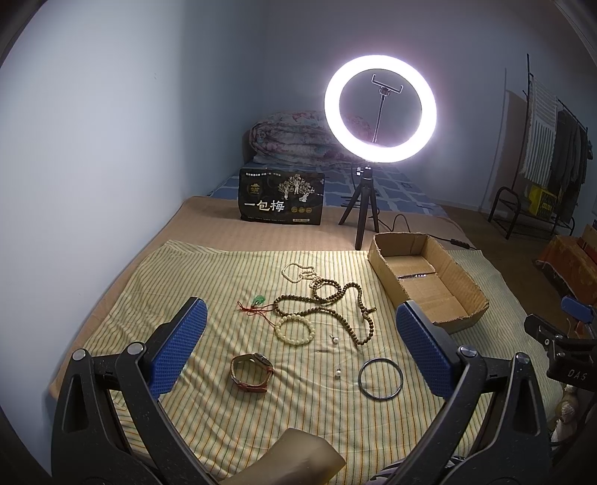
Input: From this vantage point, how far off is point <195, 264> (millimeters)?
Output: about 459 millimeters
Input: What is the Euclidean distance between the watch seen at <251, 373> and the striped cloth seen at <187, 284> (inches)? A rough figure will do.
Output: about 9 inches
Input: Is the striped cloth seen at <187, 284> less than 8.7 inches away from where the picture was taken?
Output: no
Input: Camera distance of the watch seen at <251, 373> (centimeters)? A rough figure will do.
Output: about 27 centimeters
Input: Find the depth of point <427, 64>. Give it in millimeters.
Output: about 1227 millimeters
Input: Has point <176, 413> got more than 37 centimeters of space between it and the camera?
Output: no
